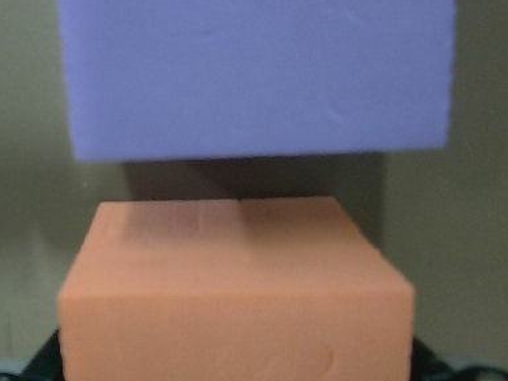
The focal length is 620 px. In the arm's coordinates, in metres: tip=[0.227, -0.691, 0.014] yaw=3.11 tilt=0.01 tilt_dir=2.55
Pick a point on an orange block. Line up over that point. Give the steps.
Orange block: at (238, 332)
Spot straight below the gripper: (223, 315)
Offset right in the image: about 0.000 m
Offset up in the image: about 0.019 m (measured in the arm's xy plane; from this camera angle, the point appears below the landing spot)
Image right, in the arm's axes = (cos(yaw), sin(yaw)) = (cos(3.11), sin(3.11)) = (-1.000, 0.032)
Image up, in the arm's axes = (-sin(yaw), cos(yaw)) = (-0.032, -1.000)
Move = offset right * image right + offset up * image up = 0.000 * (-1.000, 0.032) + 0.019 * (-0.032, -1.000) = (-0.001, -0.019) m
Goal = tip + move = (0.227, -0.691) + (-0.001, -0.019) = (0.226, -0.710) m
Length of the move = sqrt((-0.001)^2 + (-0.019)^2) = 0.019 m
Lined up before moving (within 0.02 m)? 0.019 < 0.02, so yes
